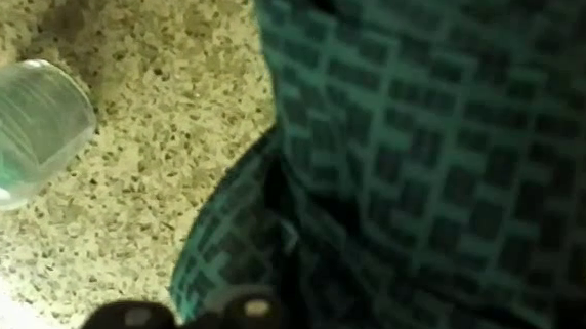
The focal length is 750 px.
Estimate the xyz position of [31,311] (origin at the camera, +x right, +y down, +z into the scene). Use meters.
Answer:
(-0.107, 0.060, 0.303)

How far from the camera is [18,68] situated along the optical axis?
25.4 centimetres

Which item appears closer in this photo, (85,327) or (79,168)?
(85,327)

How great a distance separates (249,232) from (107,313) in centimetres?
3.5

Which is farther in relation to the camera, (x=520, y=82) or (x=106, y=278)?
(x=106, y=278)

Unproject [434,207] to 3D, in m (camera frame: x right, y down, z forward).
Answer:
(0.024, 0.007, 0.126)

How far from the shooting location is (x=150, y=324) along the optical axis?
0.116 m

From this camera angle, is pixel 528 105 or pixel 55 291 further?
pixel 55 291

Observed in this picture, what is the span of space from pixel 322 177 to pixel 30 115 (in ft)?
0.394

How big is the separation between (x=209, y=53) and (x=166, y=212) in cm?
6.4

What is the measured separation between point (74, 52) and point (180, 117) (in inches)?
1.80

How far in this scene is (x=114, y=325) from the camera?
115 millimetres

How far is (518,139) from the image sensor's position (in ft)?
0.401

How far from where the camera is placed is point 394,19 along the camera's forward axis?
123 millimetres

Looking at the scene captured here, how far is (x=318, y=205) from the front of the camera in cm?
13.7

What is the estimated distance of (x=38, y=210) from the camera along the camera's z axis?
293mm

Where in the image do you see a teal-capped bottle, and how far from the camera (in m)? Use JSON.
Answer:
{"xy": [19, 123], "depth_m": 0.212}

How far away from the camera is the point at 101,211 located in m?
0.295
